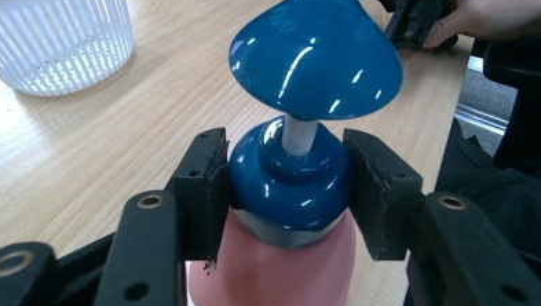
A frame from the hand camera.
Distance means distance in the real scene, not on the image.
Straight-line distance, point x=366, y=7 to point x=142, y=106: 31 cm.
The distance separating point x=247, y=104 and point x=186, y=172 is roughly 22 cm.
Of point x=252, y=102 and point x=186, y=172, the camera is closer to point x=186, y=172.
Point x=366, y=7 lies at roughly 40 cm from the camera.
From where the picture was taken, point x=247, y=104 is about 29 cm away.
